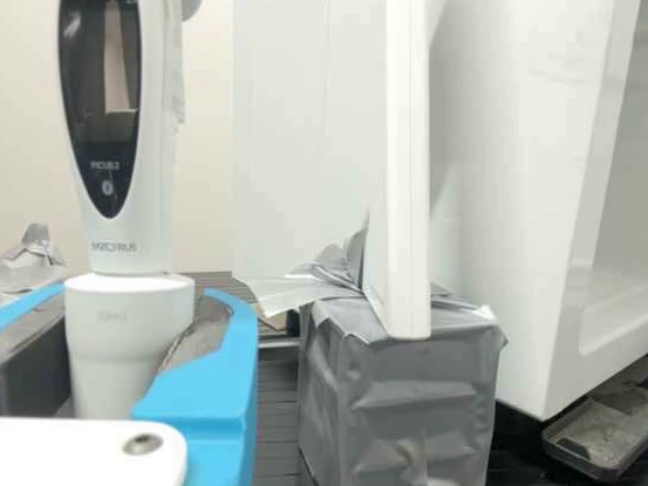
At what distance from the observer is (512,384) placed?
1.037ft

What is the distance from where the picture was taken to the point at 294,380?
42.6 centimetres

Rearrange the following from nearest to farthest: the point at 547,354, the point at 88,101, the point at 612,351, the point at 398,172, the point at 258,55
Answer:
the point at 88,101 < the point at 398,172 < the point at 547,354 < the point at 612,351 < the point at 258,55

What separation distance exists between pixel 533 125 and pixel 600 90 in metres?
0.036

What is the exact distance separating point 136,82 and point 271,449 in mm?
288

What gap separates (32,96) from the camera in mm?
987

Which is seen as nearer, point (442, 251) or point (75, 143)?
point (75, 143)

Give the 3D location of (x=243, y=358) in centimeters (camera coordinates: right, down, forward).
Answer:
(-1.6, 2.3, 9.9)

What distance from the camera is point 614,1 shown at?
25.4 centimetres

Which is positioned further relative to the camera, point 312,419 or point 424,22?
point 312,419

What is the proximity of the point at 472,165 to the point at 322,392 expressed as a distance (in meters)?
0.164

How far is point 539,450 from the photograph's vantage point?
346 millimetres

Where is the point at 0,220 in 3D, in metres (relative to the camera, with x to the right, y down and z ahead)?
(-0.655, -0.045, 1.028)

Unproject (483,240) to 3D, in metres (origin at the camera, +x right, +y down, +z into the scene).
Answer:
(0.098, -0.001, 0.320)

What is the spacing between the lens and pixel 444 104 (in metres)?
0.330

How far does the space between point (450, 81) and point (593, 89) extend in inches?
3.38

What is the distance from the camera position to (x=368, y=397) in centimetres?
25.7

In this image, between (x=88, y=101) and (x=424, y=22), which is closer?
(x=88, y=101)

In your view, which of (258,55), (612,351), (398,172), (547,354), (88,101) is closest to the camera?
(88,101)

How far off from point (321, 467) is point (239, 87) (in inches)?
14.23

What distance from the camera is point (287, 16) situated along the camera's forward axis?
1.415ft

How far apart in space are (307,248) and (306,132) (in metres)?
0.098

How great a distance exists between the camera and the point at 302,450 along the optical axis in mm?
329
